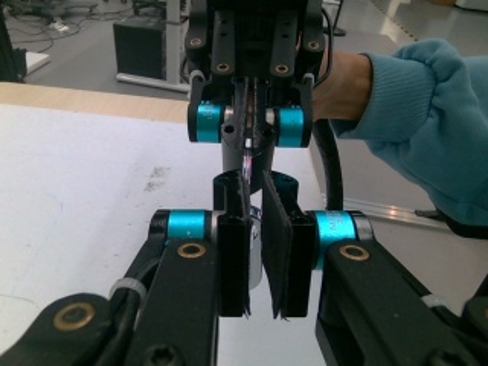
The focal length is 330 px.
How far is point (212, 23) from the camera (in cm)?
16.4
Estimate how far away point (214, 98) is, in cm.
14.7
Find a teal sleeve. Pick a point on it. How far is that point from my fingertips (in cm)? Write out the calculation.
Where the fingertips would meet: pixel (248, 205), depth: about 11.4 cm
Teal sleeve: pixel (449, 125), depth: about 25.0 cm
Forward = object depth - fingertip depth = 25.0 - 11.4 = 13.6 cm
Right of the fingertips: about 16.5 cm
Down from the fingertips: about -5.1 cm
Distance = sqrt(forward^2 + right^2 + down^2) = sqrt(13.6^2 + 16.5^2 + (-5.1)^2) = 22.0 cm
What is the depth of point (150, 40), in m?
1.950
